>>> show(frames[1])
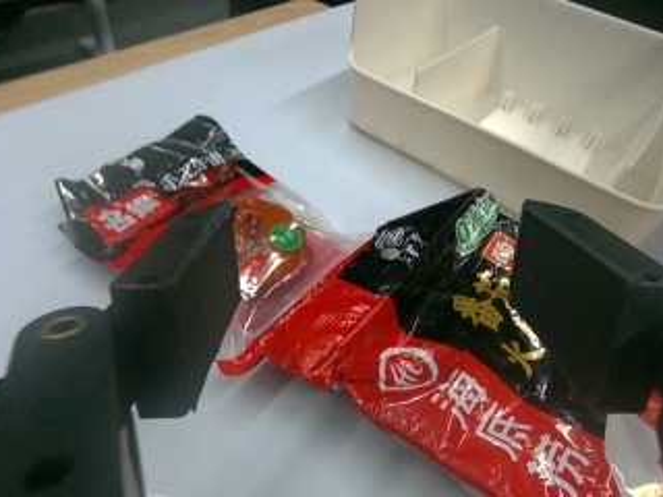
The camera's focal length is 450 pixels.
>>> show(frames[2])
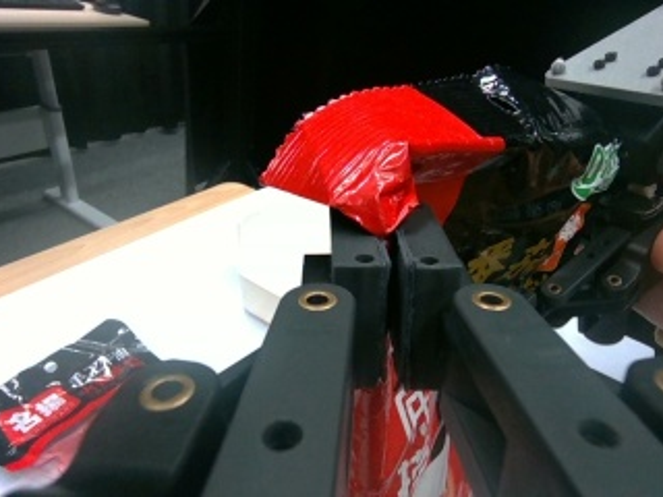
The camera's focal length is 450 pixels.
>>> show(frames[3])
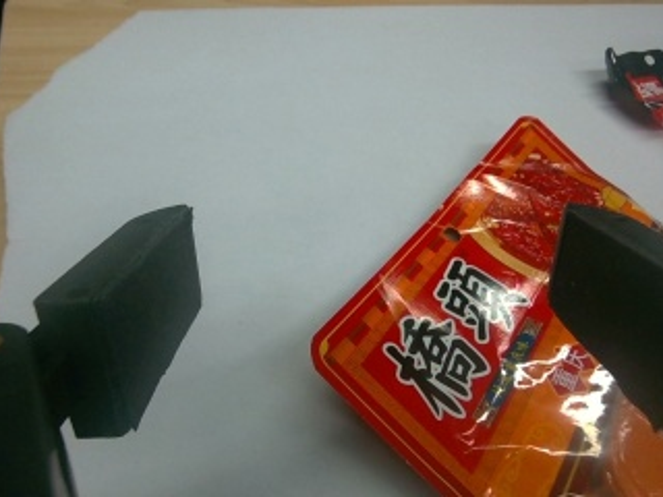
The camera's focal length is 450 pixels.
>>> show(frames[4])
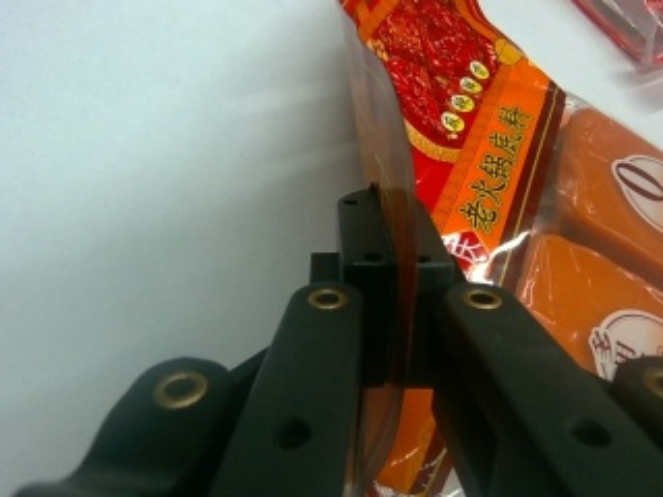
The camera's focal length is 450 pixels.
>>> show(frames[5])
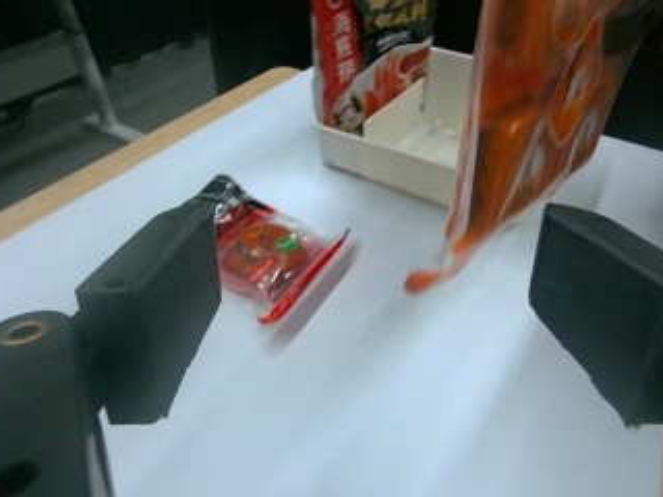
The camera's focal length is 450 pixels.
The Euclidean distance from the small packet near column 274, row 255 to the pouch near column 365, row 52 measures 21.4 cm.
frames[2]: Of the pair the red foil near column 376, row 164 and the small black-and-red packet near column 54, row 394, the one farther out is the small black-and-red packet.
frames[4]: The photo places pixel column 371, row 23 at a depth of 15.8 cm.
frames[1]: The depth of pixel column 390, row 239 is 22.9 cm.
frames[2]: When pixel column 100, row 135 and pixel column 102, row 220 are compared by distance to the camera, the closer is pixel column 102, row 220.
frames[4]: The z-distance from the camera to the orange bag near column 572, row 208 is 13.4 cm.
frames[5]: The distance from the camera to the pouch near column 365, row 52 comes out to 41.8 cm.
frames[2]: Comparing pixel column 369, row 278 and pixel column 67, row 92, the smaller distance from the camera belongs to pixel column 369, row 278.
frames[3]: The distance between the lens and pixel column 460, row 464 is 13.0 cm.
